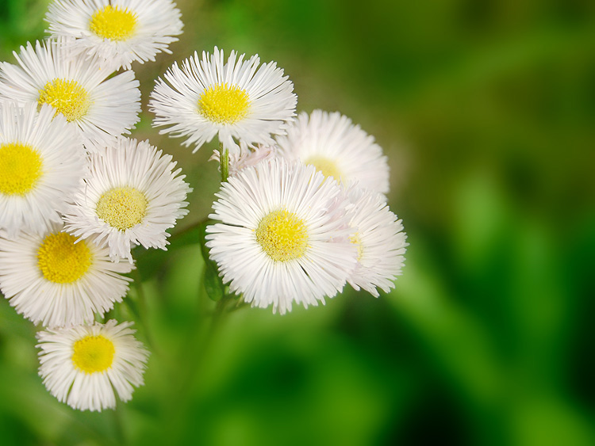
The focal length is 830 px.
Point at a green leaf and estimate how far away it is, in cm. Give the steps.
Position in the image: (210, 268)
Endpoints: (201, 223), (216, 301)
Size in the image = sqrt((216 - 201)**2 + (301 - 223)**2) = 79 px
Actual size ~ 1.1 cm
Depth = focal length * actual size / size in the image = 830 * 1.1 / 79 = 11.6 cm
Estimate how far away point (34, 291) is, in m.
0.114
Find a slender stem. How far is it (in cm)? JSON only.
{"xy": [224, 162], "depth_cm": 11.3}
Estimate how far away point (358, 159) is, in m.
0.144
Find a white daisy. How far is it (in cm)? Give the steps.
Position in the image: (282, 235)
Endpoints: (241, 172), (324, 300)
Size in the image = sqrt((324 - 241)**2 + (300 - 172)**2) = 153 px
Actual size ~ 2.1 cm
Depth = focal length * actual size / size in the image = 830 * 2.1 / 153 = 11.4 cm
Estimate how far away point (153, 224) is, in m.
0.111
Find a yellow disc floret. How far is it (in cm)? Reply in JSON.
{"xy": [63, 258], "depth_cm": 11.4}
